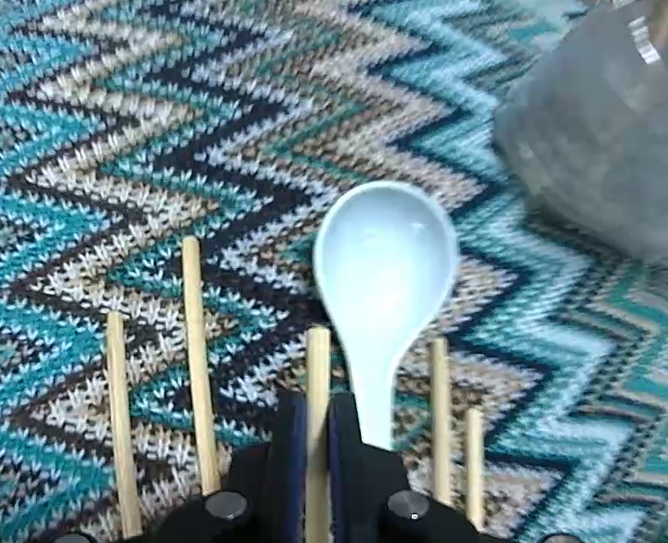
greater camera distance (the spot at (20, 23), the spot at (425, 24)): The spot at (425, 24)
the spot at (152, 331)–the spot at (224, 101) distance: 92 mm
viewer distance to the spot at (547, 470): 173 mm
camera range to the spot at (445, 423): 162 mm
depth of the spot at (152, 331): 146 mm
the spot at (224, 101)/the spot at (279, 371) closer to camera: The spot at (279, 371)
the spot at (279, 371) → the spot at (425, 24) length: 192 mm
